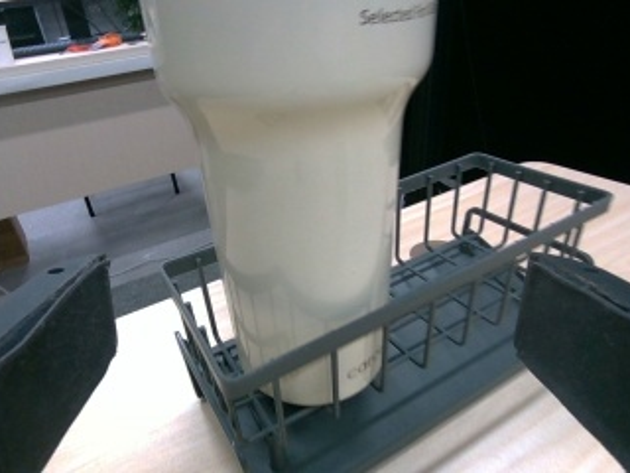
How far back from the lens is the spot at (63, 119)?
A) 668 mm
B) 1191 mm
B
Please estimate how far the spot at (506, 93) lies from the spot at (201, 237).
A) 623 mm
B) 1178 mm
B
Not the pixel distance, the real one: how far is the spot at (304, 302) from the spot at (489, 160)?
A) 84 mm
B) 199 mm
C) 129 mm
B
